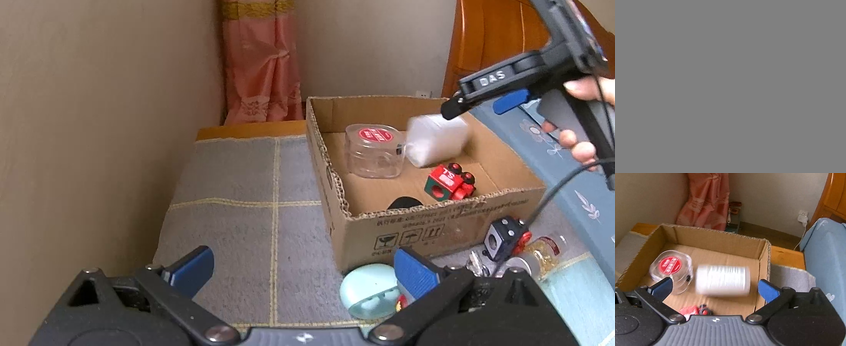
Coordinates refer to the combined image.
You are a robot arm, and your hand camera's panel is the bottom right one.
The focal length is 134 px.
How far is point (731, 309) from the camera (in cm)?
22.0
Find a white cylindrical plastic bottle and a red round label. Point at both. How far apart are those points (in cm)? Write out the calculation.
White cylindrical plastic bottle: pixel (722, 280), depth ≈ 21.4 cm
Red round label: pixel (671, 268), depth ≈ 22.7 cm
Offset in the image plane ≈ 9.2 cm
Depth offset = 22.7 - 21.4 = 1.3 cm
Total distance = √(offset in the image plane² + depth offset²) = √(9.2² + 1.3²) = 9.3 cm
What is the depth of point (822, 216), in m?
0.67
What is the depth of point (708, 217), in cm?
77.3
